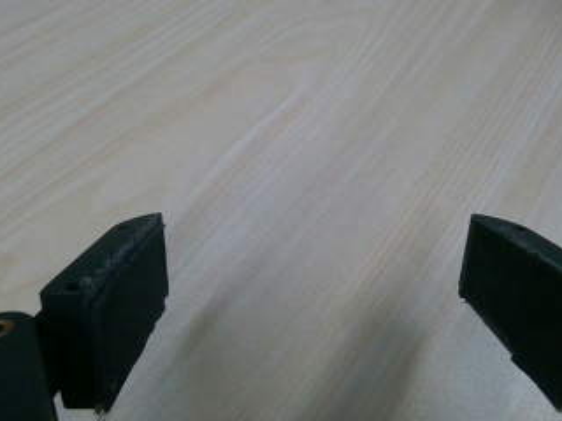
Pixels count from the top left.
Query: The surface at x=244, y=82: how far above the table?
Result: roughly 0 millimetres
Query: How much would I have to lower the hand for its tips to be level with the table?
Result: roughly 18 millimetres
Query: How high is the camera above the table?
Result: roughly 120 millimetres
